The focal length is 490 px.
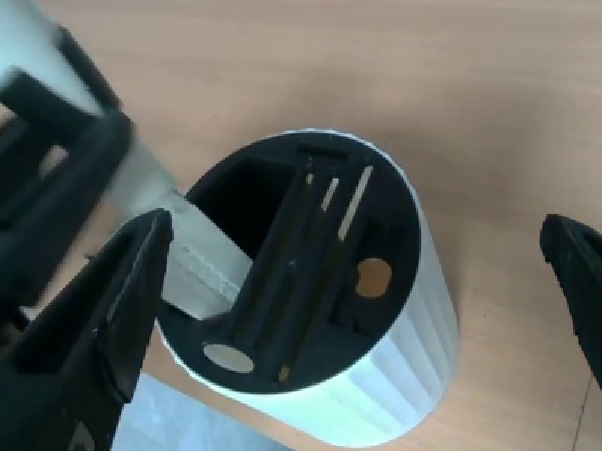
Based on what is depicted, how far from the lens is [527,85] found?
0.501 m

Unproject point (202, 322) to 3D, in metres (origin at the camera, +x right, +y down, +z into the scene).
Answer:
(-0.052, 0.051, 0.262)

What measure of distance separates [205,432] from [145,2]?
3.429ft

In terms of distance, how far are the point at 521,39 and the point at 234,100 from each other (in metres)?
0.348

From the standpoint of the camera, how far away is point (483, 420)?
0.370 metres

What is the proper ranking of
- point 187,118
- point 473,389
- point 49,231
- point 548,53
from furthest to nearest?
point 187,118
point 548,53
point 473,389
point 49,231

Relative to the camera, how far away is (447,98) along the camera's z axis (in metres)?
0.528

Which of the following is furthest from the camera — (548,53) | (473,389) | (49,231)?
(548,53)

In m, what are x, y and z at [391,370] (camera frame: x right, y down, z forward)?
(0.048, 0.078, 0.260)

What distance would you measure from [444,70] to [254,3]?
0.329 metres

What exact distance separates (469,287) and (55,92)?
0.350m

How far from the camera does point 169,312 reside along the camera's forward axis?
26.8cm

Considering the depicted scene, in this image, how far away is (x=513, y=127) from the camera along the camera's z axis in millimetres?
484

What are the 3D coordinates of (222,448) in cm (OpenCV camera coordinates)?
(-20.5, 58.6, 128.0)

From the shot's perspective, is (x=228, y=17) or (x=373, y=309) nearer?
(x=373, y=309)

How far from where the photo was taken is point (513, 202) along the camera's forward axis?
446mm

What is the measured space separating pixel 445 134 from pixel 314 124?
6.00 inches

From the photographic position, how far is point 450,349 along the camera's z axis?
1.164 ft

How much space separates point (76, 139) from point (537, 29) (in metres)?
0.517

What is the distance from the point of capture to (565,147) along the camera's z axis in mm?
455

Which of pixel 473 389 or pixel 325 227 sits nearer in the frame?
pixel 325 227

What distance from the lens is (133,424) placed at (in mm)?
1405
